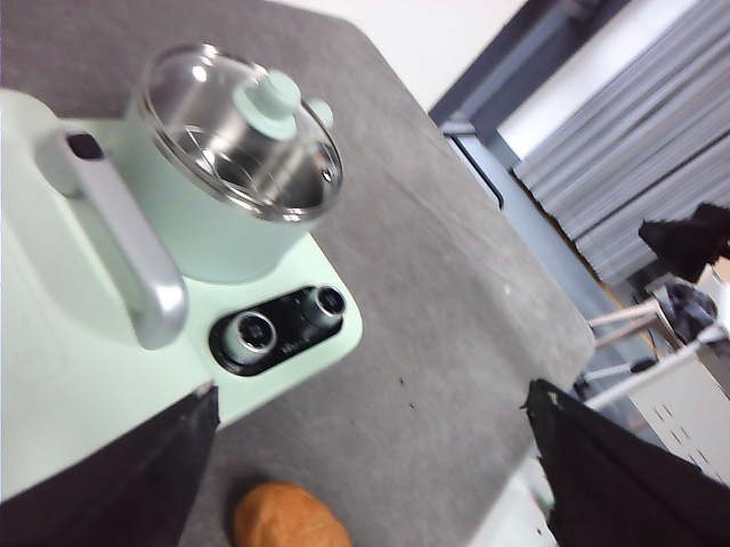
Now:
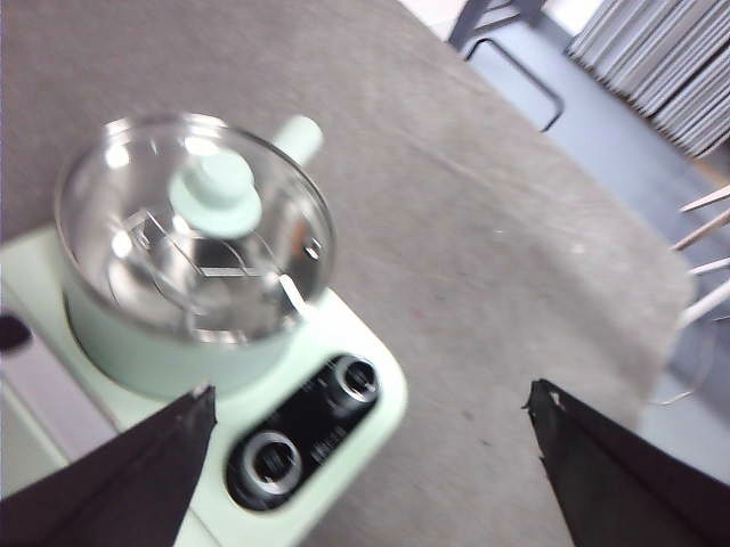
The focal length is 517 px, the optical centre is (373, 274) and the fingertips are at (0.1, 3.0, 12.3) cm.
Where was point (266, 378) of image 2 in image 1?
[253, 281]
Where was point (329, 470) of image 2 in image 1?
[294, 363]
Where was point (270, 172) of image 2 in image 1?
[302, 119]
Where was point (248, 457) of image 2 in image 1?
[233, 323]
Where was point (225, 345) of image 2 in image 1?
[243, 208]
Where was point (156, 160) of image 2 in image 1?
[219, 88]
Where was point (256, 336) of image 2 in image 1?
[266, 210]
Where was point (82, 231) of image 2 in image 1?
[161, 103]
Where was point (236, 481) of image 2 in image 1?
[218, 345]
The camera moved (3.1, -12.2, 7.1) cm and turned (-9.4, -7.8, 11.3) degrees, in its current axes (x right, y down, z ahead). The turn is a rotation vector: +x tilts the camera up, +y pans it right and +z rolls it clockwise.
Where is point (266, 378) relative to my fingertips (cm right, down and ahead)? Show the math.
Same point in image 1: (253, 281)
Lens distortion: small
Corrected for the turn = (253, 281) rotated by (9.4, 7.8, -11.3) degrees = (320, 213)
Parallax in y = 213 - 378 = -165 px
Pixels from centre = 213 - 274 = -61 px
Depth = (focal length * move down - pixels from centre * move ahead) / parallax = (517 * (-12.2) - (-61) * 7.1) / (-165) = (-6307.4 - (-433.1)) / (-165) = -5874.3 / (-165) = 35.6 cm
Right of the camera = (x - centre x) * depth / focal length = (266 - 373) * 35.6 / 517 = -7.4 cm
Down from the camera = (y - centre y) * depth / focal length = (378 - 274) * 35.6 / 517 = 7.2 cm
Offset = (right, down, depth) - fingertips = (-7.4, 7.2, 35.6) - (0.1, 3.0, 12.3) = (-7.5, 4.2, 23.3) cm
If I closed now, would that point be between the fingertips? no
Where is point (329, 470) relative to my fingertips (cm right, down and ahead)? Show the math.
Same point in image 1: (294, 363)
Lens distortion: small
Corrected for the turn = (294, 363) rotated by (9.4, 7.8, -11.3) degrees = (376, 284)
Parallax in y = 284 - 470 = -186 px
Pixels from centre = 284 - 274 = 10 px
Depth = (focal length * move down - pixels from centre * move ahead) / parallax = (517 * (-12.2) - 10 * 7.1) / (-186) = (-6307.4 - 71) / (-186) = -6378.4 / (-186) = 34.3 cm
Right of the camera = (x - centre x) * depth / focal length = (329 - 373) * 34.3 / 517 = -2.9 cm
Down from the camera = (y - centre y) * depth / focal length = (470 - 274) * 34.3 / 517 = 13.0 cm
Offset = (right, down, depth) - fingertips = (-2.9, 13.0, 34.3) - (0.1, 3.0, 12.3) = (-3.0, 10.0, 22.0) cm
If I closed now, would that point be between the fingertips? no
